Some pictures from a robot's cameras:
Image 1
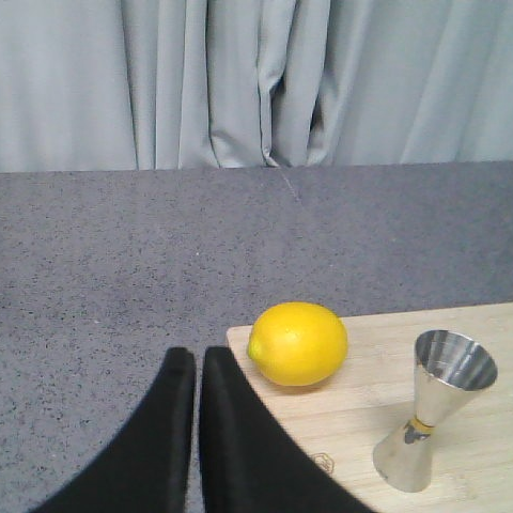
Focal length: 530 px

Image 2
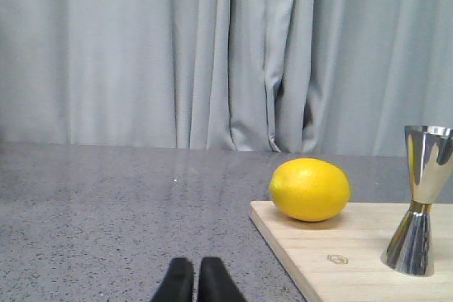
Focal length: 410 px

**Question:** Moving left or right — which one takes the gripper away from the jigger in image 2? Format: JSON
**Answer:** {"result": "left"}

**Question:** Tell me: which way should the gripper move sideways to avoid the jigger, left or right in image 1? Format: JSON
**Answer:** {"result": "left"}

